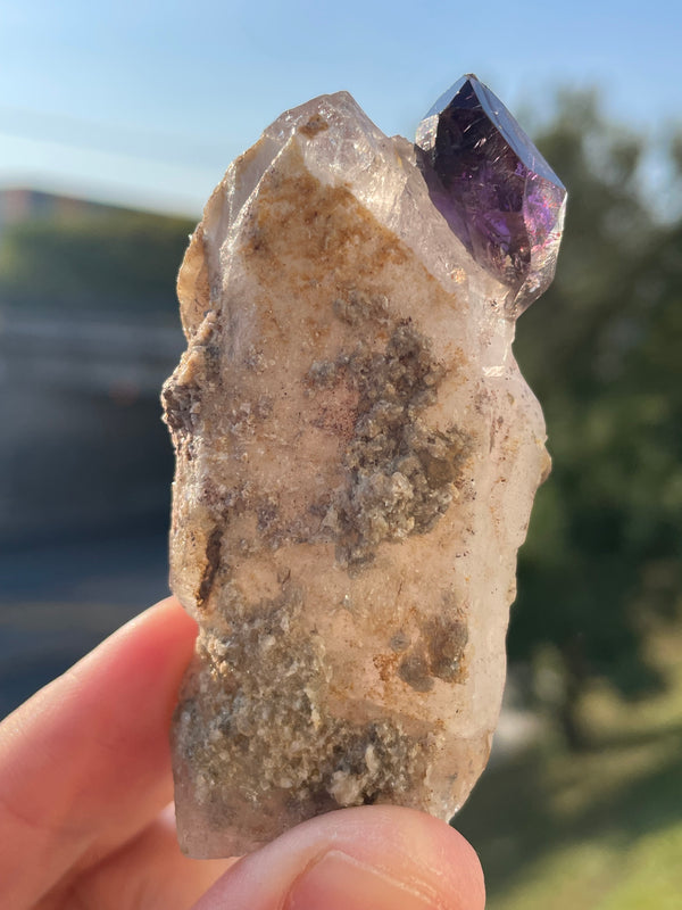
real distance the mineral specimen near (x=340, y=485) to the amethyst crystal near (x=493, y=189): 3.6 cm
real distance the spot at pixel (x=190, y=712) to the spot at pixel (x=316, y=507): 2.9 cm
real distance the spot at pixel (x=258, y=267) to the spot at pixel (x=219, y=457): 2.1 cm
